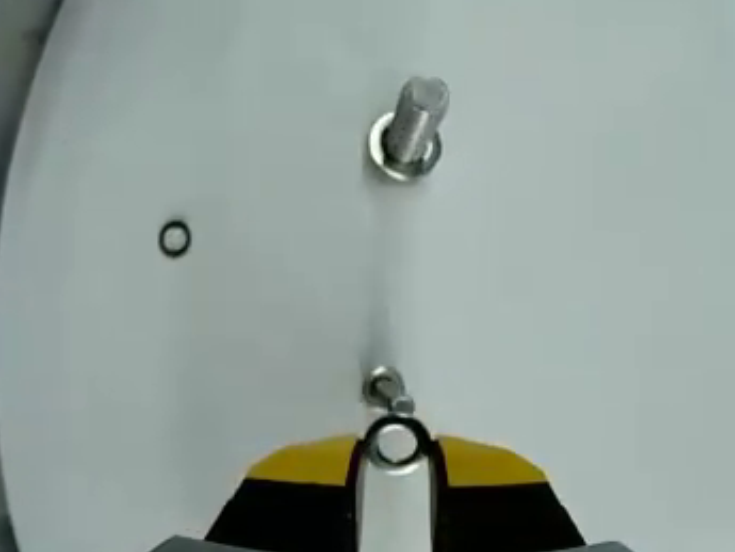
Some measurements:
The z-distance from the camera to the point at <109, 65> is 9 inches.
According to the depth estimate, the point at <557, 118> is 9 inches from the camera.
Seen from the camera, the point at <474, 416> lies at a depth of 8 inches.
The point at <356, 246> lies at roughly 9 inches from the camera.
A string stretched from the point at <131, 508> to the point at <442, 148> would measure 10 inches.
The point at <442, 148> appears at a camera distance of 9 inches.
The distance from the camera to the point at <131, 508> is 8 inches.
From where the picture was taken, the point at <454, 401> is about 8 inches away.
